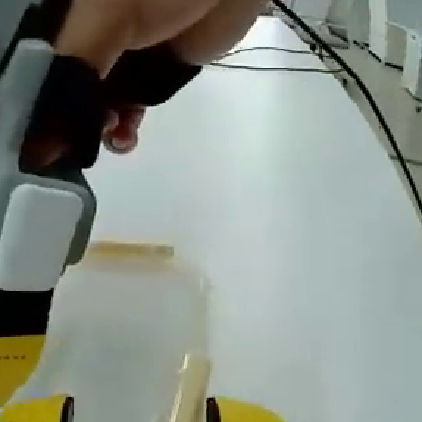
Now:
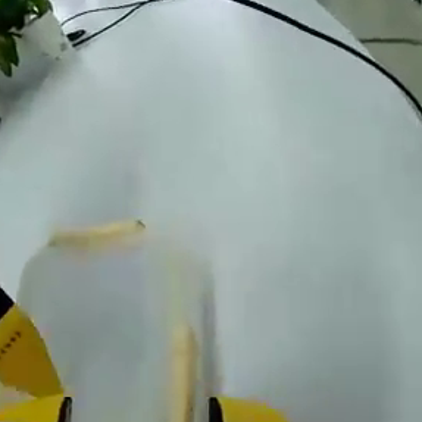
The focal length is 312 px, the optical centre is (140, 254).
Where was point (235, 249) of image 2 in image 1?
[256, 294]
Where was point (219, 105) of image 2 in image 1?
[257, 169]
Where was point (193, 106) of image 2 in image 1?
[233, 164]
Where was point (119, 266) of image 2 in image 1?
[138, 285]
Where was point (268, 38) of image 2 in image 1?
[308, 125]
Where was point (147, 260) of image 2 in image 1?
[168, 286]
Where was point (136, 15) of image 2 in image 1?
hidden
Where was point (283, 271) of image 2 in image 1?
[296, 321]
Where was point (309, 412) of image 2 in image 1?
out of view
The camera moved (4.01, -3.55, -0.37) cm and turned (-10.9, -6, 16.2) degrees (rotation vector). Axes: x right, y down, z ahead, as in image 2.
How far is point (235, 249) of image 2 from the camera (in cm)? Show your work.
Match in image 1: (256, 294)
Lens distortion: too large to triangulate
Depth ~ 21.1 cm
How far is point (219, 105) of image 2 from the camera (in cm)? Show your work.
Match in image 1: (257, 169)
Lens distortion: too large to triangulate
Depth ~ 27.9 cm
